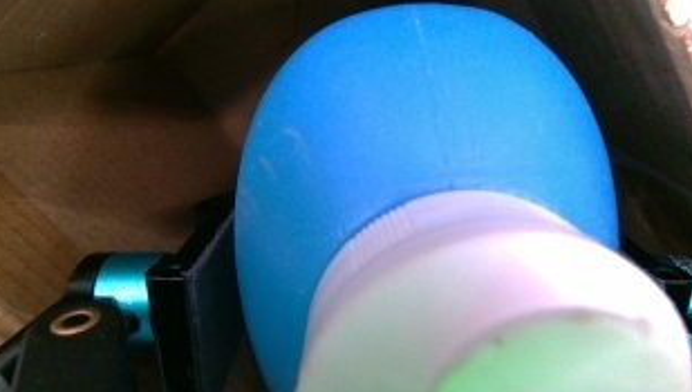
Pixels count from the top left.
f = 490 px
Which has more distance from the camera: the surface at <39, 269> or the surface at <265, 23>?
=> the surface at <265, 23>
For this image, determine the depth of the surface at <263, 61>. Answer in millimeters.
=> 214 mm
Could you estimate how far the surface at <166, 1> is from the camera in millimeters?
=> 155 mm
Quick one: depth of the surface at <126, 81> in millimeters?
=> 158 mm
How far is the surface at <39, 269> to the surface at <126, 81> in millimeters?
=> 98 mm
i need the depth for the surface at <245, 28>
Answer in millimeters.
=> 209 mm
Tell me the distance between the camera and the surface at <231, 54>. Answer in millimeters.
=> 213 mm
